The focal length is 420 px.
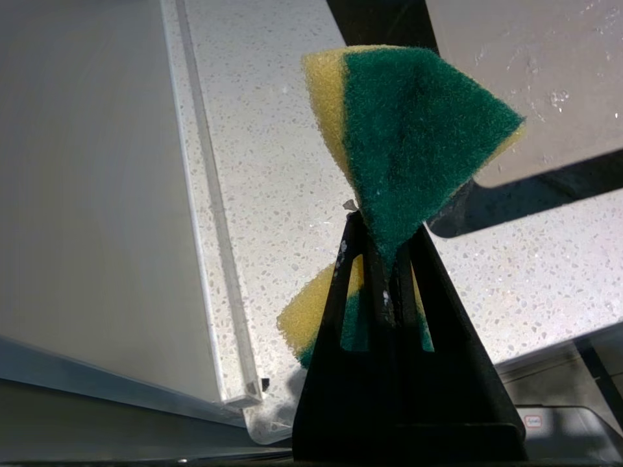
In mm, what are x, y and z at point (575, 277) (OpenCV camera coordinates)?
(200, 33, 302)

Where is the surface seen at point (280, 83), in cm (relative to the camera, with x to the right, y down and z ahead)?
(-3.1, -15.2, 43.3)

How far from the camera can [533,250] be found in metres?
0.315

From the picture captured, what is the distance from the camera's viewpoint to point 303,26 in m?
0.479

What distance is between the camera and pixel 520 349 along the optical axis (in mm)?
284

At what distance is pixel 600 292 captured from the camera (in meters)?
0.295

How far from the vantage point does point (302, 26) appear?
18.83 inches

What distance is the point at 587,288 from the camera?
0.297 meters

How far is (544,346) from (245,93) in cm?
35.0

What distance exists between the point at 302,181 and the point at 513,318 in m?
0.206

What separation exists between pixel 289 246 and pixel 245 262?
0.038 metres

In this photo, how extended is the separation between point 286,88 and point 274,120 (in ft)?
0.144

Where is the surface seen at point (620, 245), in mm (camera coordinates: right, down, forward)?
(242, 9, 308)

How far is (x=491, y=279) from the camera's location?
12.18 inches

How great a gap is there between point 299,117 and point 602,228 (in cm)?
28.2

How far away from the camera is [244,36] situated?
0.472 meters

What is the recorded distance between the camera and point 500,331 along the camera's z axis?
0.292 metres

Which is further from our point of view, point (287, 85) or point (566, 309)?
point (287, 85)

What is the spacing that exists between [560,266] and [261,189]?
0.253 meters
